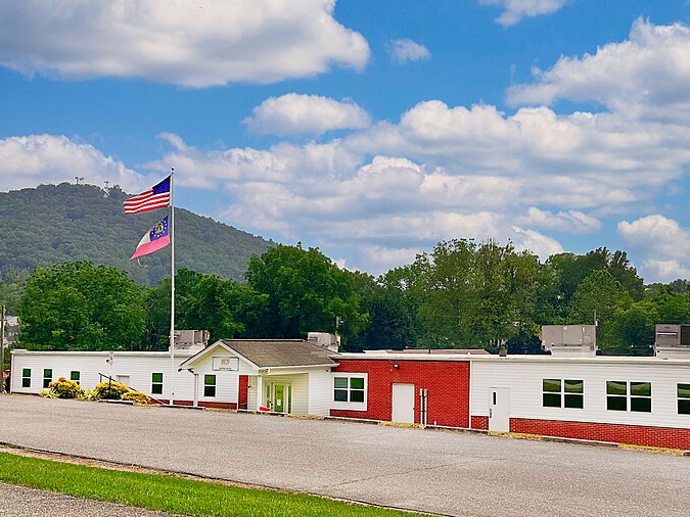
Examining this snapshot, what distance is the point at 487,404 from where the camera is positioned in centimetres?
3505

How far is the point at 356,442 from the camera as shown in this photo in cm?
2622

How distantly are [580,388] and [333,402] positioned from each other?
12.6 m

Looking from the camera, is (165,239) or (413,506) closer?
(413,506)

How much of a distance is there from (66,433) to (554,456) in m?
13.6

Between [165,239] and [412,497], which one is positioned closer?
[412,497]

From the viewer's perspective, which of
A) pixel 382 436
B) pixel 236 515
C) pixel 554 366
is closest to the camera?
pixel 236 515

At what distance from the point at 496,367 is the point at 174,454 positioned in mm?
16617

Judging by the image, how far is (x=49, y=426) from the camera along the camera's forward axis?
27.0m

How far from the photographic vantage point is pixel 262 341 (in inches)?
1723

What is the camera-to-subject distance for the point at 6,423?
27.4 meters

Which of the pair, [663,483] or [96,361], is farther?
[96,361]

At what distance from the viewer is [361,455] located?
23.3 metres

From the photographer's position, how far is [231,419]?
104ft

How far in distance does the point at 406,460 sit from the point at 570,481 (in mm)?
4670

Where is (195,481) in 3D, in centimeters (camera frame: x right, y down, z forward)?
(-286, 433, 1728)

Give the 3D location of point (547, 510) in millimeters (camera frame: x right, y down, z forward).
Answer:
(3705, 4625, 15813)

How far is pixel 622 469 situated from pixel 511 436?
28.0 feet

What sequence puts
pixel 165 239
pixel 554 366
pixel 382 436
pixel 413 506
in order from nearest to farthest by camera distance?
1. pixel 413 506
2. pixel 382 436
3. pixel 554 366
4. pixel 165 239

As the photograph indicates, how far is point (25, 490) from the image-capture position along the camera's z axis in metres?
14.4

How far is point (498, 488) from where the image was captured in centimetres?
1819

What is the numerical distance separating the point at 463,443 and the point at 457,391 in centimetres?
953

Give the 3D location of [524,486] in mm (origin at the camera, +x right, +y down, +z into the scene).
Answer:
(3850, 4901, 18536)
